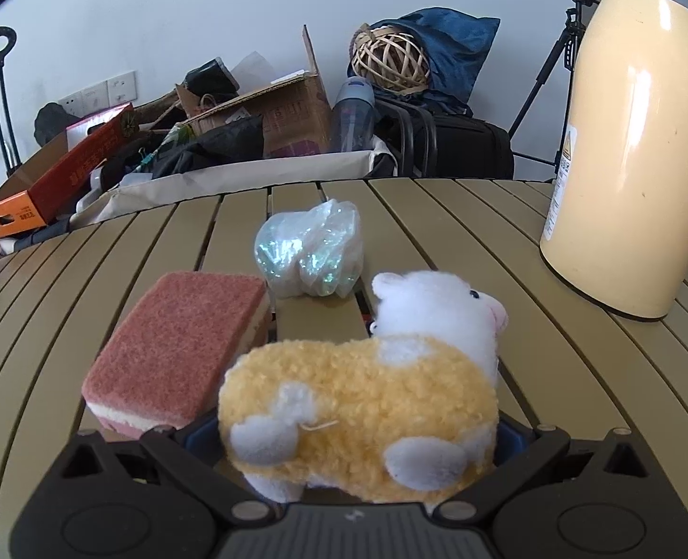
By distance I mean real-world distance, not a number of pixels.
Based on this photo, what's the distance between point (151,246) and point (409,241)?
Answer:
approx 25.0 centimetres
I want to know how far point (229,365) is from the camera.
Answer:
I'd say 14.6 centimetres.
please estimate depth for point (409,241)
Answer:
Looks like 29.6 centimetres.
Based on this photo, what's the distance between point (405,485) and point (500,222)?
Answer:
I get 30.8 centimetres.
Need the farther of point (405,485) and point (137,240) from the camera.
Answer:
Probably point (137,240).
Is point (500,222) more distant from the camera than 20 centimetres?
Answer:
yes
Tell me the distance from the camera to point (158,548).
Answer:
Roughly 3.8 centimetres from the viewpoint.
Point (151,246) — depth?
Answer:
It's roughly 31.8 centimetres from the lens.
